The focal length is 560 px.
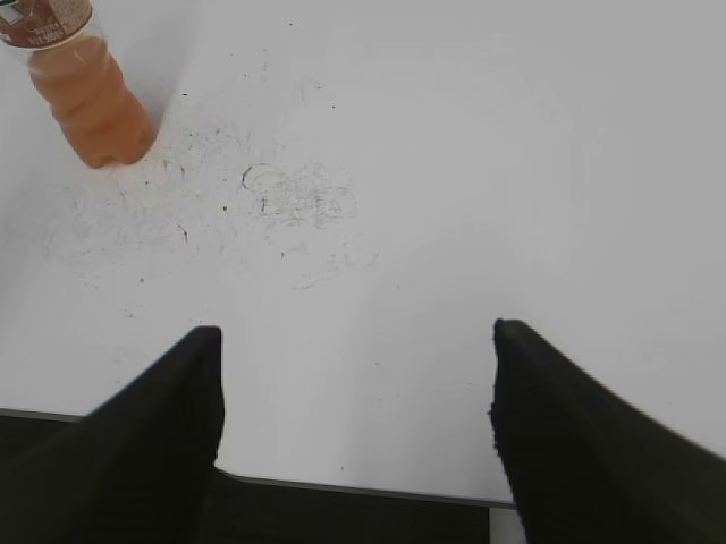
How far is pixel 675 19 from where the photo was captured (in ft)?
1.701

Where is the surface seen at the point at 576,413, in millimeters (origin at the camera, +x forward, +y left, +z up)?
(82, -31, -24)

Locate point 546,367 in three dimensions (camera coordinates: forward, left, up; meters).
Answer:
(0.095, -0.031, -0.020)

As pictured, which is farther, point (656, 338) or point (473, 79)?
point (473, 79)

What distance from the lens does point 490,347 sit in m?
0.348

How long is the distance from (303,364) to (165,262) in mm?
128

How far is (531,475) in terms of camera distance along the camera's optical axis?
9.8 cm

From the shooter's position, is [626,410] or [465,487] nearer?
[626,410]

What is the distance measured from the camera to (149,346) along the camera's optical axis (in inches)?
14.04

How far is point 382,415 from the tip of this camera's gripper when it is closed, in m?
0.218

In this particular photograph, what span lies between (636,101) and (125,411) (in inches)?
18.94

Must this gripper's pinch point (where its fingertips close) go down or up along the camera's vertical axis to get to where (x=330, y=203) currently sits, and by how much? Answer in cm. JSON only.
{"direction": "up", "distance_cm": 6.1}

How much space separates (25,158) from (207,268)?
0.196 m

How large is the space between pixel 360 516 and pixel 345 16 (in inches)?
17.53

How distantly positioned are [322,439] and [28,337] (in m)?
0.204

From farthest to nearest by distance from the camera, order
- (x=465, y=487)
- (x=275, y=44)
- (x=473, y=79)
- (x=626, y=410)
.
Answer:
(x=275, y=44) → (x=473, y=79) → (x=465, y=487) → (x=626, y=410)

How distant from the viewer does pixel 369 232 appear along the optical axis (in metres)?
0.401

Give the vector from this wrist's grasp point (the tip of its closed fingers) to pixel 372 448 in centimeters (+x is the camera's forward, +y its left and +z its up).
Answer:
(19.6, -0.5, -8.7)

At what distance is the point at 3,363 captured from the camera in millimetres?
353

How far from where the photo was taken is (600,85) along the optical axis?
474 millimetres

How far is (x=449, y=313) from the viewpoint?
1.189ft

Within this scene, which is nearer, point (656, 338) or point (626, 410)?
point (626, 410)

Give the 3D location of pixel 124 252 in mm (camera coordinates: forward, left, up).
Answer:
(398, 172, -1)

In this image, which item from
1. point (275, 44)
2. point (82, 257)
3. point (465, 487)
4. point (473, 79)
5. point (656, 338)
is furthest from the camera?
point (275, 44)

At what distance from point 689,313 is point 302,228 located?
26.2 cm

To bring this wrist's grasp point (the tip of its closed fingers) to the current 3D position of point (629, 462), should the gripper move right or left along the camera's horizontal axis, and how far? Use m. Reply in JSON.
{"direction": "right", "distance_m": 0.034}

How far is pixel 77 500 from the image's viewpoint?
0.210 feet
